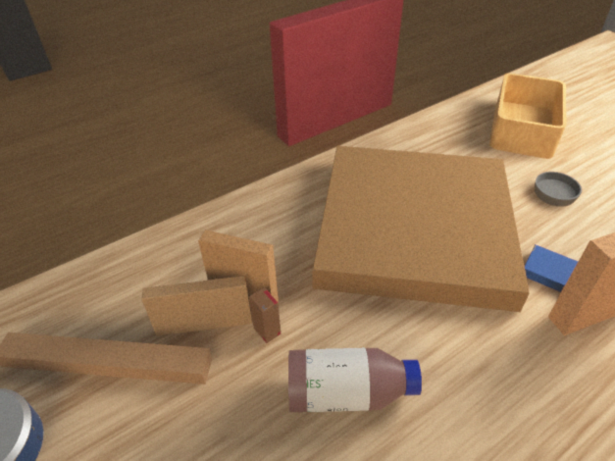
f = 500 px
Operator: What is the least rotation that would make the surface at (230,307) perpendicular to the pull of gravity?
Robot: Around 90 deg.
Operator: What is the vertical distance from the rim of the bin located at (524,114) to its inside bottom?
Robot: Around 47 millimeters.
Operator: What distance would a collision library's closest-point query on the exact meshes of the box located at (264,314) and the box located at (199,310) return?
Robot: Around 6 millimeters.
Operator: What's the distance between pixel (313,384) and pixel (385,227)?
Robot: Around 212 millimeters.
